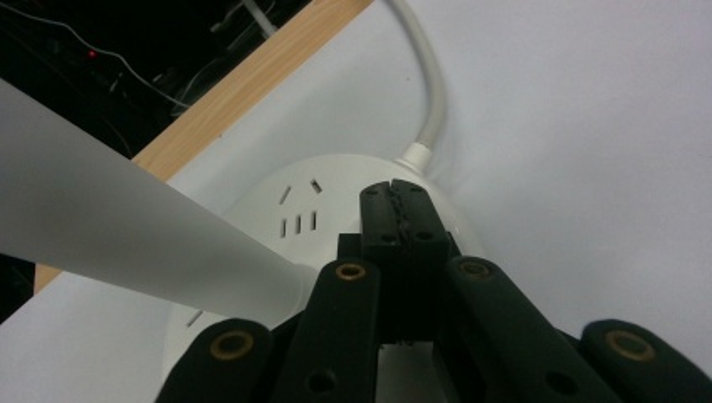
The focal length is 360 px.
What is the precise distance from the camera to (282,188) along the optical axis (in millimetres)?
142

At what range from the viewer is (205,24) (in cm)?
155.4

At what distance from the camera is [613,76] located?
0.445ft

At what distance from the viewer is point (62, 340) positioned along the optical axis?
0.204 m

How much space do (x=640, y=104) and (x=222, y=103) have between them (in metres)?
0.267

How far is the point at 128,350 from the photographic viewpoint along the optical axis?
179 millimetres

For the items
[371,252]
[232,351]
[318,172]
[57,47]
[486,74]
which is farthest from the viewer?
[57,47]

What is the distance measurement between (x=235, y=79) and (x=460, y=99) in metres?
0.208

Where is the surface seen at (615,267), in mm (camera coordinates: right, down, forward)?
(77, 20, 107)

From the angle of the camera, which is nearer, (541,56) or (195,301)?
(195,301)

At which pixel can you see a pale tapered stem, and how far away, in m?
[126, 227], 0.064 m

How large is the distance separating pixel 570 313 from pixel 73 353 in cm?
23.8

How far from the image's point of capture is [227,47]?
1682mm

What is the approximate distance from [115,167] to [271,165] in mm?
133

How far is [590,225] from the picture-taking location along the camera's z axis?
0.115 metres

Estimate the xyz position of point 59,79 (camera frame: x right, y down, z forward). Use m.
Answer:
(-1.006, -0.414, 1.231)

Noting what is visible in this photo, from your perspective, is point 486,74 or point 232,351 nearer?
point 232,351

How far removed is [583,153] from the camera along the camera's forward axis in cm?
12.7
